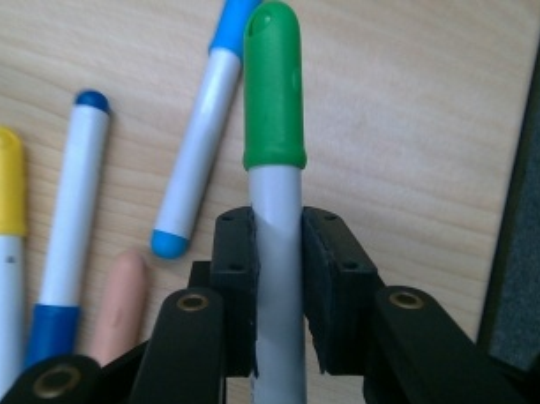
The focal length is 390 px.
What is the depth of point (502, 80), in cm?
17.4
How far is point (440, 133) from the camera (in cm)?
17.0
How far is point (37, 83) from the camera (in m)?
0.175
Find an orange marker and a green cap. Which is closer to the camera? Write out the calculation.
Orange marker: pixel (126, 291), depth ≈ 14.4 cm
Green cap: pixel (272, 92), depth ≈ 10.6 cm
Depths: 10.6 < 14.4
Closer to the camera: green cap
